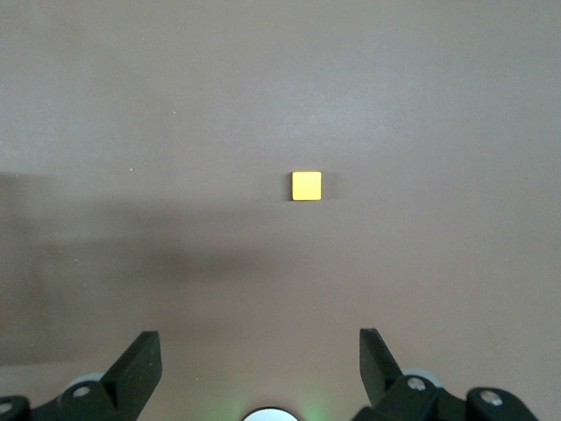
Input: How far is the block at column 305, row 186 from the spot at pixel column 520, row 314?
1) 297 millimetres 2) 941 millimetres 3) 167 millimetres 4) 528 millimetres
Output: 4) 528 millimetres
Input: How far is the spot at pixel column 10, row 282 from the spot at pixel column 188, row 364?
1) 270 millimetres 2) 598 millimetres 3) 402 millimetres
Output: 3) 402 millimetres
Input: How far is the spot at pixel column 110, row 318 from the spot at pixel column 480, row 334?
1) 1225 millimetres 2) 778 millimetres
Output: 2) 778 millimetres
